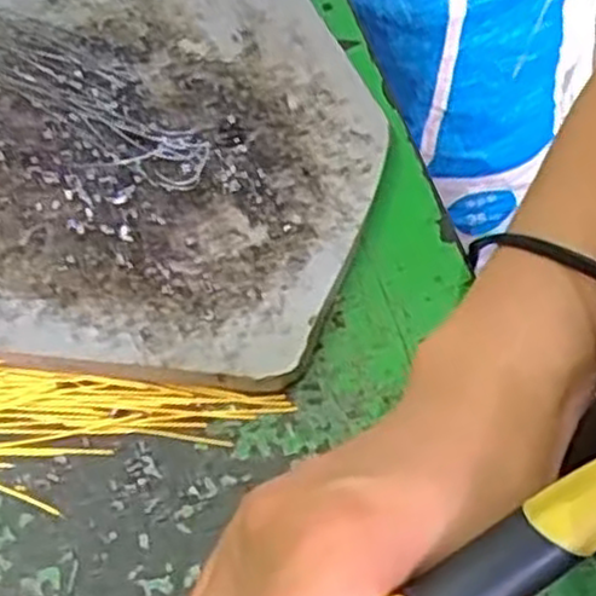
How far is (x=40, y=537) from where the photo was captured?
26.7 cm

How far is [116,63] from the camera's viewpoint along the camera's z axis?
0.379 metres

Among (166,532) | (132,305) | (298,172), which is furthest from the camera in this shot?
(298,172)

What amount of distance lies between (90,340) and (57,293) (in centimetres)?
2.3

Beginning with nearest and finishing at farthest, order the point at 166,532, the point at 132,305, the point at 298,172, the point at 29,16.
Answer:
the point at 166,532 < the point at 132,305 < the point at 298,172 < the point at 29,16

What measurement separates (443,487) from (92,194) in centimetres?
18.6

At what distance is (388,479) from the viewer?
20.4 centimetres

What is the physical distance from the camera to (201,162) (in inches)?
13.38

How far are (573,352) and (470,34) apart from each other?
553 mm

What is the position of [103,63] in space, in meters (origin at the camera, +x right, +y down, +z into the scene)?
(-0.079, -0.097, 0.377)

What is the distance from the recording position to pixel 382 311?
31.3cm

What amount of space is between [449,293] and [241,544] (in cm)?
13.8

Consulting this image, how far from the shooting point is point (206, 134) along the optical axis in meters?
0.351

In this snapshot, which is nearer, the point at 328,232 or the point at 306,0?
the point at 328,232

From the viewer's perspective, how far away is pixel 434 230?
0.339m

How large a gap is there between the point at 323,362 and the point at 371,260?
0.046 meters

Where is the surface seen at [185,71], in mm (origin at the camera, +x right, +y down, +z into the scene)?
(-46, -94, 375)

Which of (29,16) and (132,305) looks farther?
(29,16)

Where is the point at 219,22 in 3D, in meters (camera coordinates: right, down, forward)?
(-0.034, -0.122, 0.398)

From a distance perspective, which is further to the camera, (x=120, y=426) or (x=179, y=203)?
(x=179, y=203)

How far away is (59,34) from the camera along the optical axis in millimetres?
391

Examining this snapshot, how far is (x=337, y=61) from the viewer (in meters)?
0.382

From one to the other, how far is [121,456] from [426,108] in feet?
1.934
